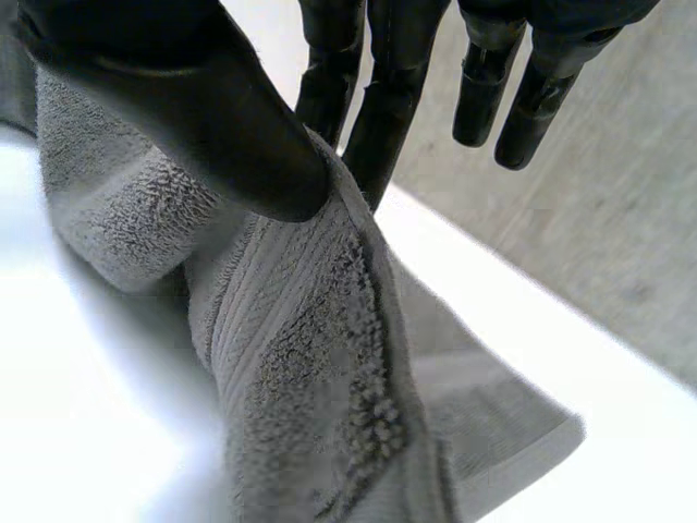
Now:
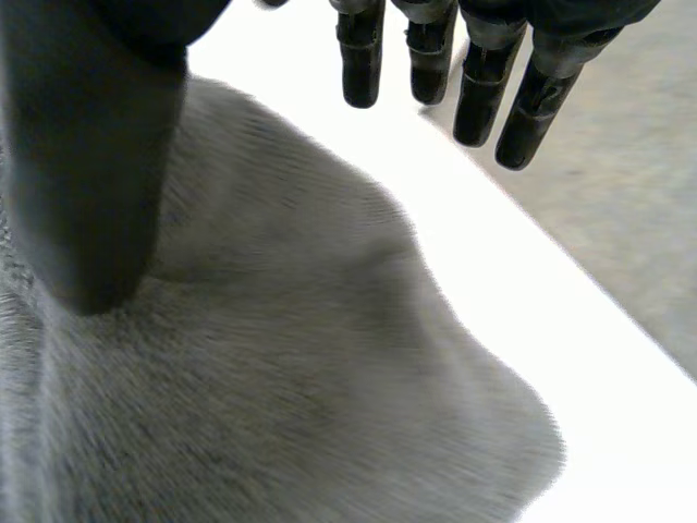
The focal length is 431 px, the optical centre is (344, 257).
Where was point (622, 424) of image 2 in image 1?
[484, 328]
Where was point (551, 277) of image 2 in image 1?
[422, 231]
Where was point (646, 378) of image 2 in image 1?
[505, 294]
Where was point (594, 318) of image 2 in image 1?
[460, 257]
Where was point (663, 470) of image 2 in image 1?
[518, 354]
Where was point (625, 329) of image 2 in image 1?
[489, 262]
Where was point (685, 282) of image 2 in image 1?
[526, 215]
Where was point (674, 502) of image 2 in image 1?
[526, 373]
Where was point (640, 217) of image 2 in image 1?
[485, 170]
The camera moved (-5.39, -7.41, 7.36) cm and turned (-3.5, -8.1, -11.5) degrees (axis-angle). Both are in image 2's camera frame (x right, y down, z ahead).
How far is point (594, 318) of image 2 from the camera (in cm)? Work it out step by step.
Same point in image 1: (460, 257)
Lens distortion: small
Without the rotation = (460, 257) rotated by (3.5, 8.1, 11.5) degrees = (528, 261)
Parallax in x = 528 - 594 = -66 px
Pixels from centre = 528 - 344 = 184 px
Depth = (focal length * move right - pixels from centre * move ahead) / parallax = (431 * (-5.39) - 184 * 7.36) / (-66) = (-2323.09 - 1354.24) / (-66) = -3677.33 / (-66) = 55.7 cm
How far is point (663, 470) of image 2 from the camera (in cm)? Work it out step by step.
Same point in image 1: (518, 354)
Lens distortion: small
Without the rotation = (518, 354) rotated by (3.5, 8.1, 11.5) degrees = (568, 373)
Parallax in y = 373 - 470 = -97 px
Pixels from centre = 373 - 257 = 116 px
Depth = (focal length * move down - pixels from centre * move ahead) / parallax = (431 * (-7.41) - 116 * 7.36) / (-97) = (-3193.71 - 853.76) / (-97) = -4047.47 / (-97) = 41.7 cm
